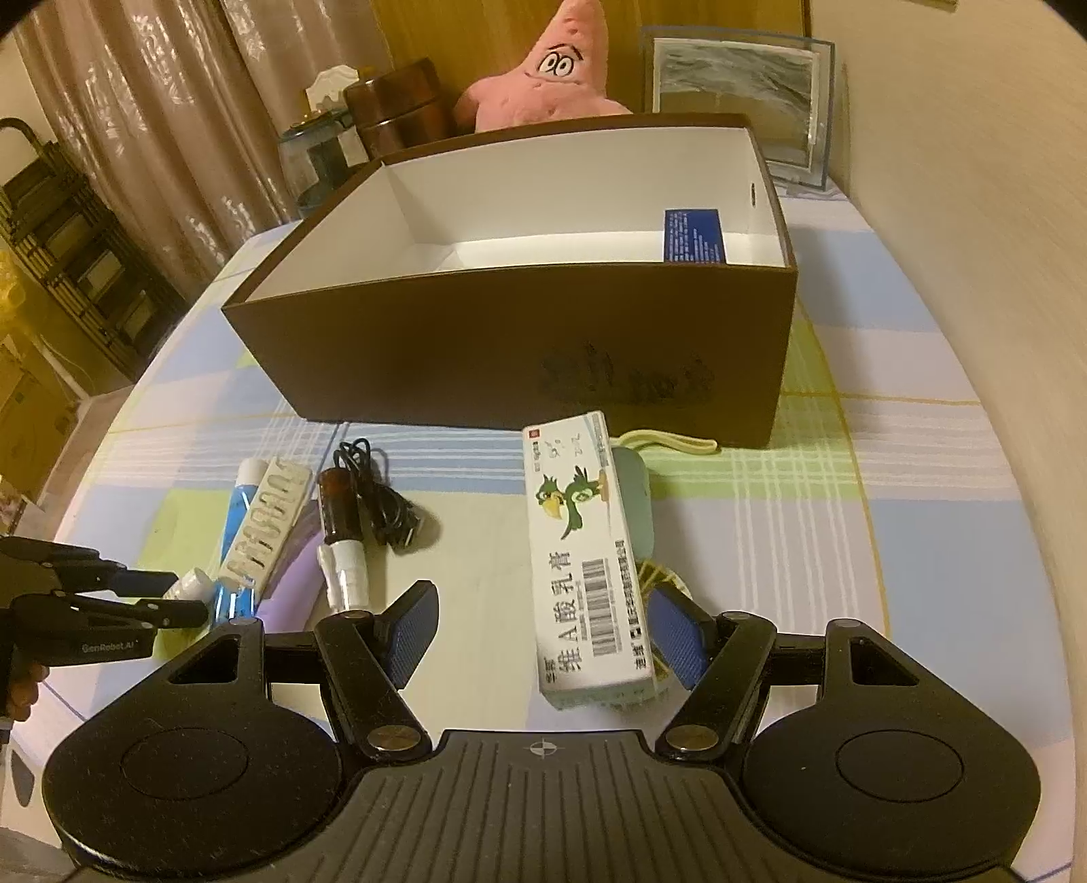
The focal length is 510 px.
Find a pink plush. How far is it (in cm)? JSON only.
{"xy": [550, 75], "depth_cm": 41.2}
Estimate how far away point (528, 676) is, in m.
0.228
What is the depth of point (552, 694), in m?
0.165
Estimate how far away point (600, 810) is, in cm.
4.6
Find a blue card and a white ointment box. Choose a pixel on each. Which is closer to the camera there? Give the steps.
Blue card: at (689, 234), depth ≈ 29.8 cm
White ointment box: at (584, 556), depth ≈ 19.2 cm
Comparison: 19.2 < 29.8
Closer: white ointment box
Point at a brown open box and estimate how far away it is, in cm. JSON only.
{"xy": [510, 354], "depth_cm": 26.2}
